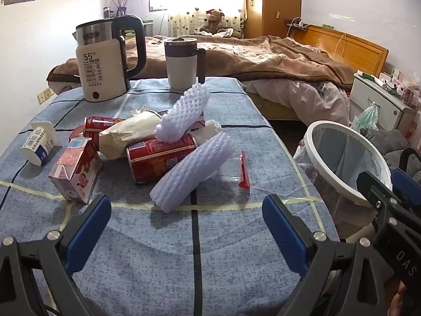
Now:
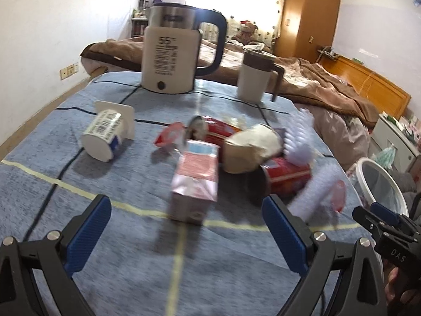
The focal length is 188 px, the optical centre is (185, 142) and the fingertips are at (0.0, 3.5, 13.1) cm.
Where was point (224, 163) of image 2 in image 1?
[102, 152]
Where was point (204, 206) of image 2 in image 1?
[69, 185]
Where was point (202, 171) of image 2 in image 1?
[70, 159]
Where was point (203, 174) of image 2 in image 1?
[70, 162]
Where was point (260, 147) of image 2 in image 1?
[122, 133]
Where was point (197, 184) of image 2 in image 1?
[63, 169]
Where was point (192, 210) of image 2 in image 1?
[65, 189]
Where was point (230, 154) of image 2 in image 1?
[102, 143]
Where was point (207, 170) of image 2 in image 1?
[73, 158]
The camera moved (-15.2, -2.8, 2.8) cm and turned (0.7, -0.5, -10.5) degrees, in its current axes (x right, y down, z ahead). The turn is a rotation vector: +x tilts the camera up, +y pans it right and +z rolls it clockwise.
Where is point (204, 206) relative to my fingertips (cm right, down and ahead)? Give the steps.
Match in image 1: (69, 185)
Lens distortion: too large to triangulate
Depth ≈ 15.0 cm
Right of the camera ≈ 1.6 cm
Down from the camera ≈ 5.4 cm
From the fingertips = (right, down, depth) - fingertips = (1.6, 5.4, 15.0) - (0.0, 3.5, 13.1) = (1.6, 1.9, 1.9) cm
Would closing now pinch that exact spot? no
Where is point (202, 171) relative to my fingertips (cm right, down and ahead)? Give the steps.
Match in image 1: (70, 159)
Lens distortion: too large to triangulate
Depth ≈ 16.5 cm
Right of the camera = (x - centre x) * depth / focal length = (202 - 185) * 16.5 / 188 = 1.5 cm
Down from the camera = (y - centre y) * depth / focal length = (171 - 142) * 16.5 / 188 = 2.5 cm
From the fingertips = (right, down, depth) - fingertips = (1.5, 2.5, 16.5) - (0.0, 3.5, 13.1) = (1.5, -1.0, 3.4) cm
Would closing now pinch that exact spot? no
